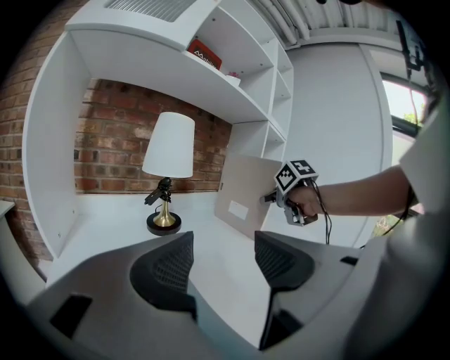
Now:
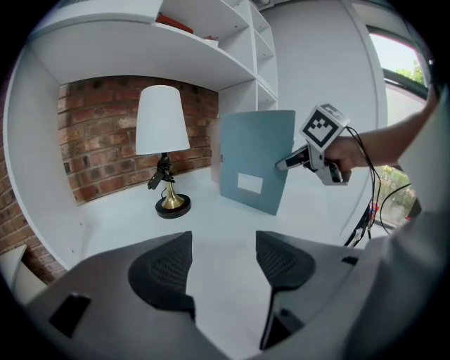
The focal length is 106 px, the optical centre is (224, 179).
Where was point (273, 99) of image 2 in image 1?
[281, 140]
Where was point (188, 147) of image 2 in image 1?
[190, 175]
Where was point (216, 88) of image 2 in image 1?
[231, 121]
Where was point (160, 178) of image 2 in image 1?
[158, 195]
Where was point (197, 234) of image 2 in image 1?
hidden
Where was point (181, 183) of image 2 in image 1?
[177, 203]
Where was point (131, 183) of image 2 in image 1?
[130, 189]
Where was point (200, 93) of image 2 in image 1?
[216, 122]
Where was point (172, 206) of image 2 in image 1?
[162, 224]
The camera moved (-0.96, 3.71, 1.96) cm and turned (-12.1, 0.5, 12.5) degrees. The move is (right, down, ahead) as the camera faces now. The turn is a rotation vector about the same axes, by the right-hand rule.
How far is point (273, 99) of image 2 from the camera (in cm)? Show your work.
Match in image 1: (281, 140)
Lens distortion: too large to triangulate
Depth ≈ 51.4 cm
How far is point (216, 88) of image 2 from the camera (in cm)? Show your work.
Match in image 1: (231, 121)
Lens distortion: too large to triangulate
Depth ≈ 45.6 cm
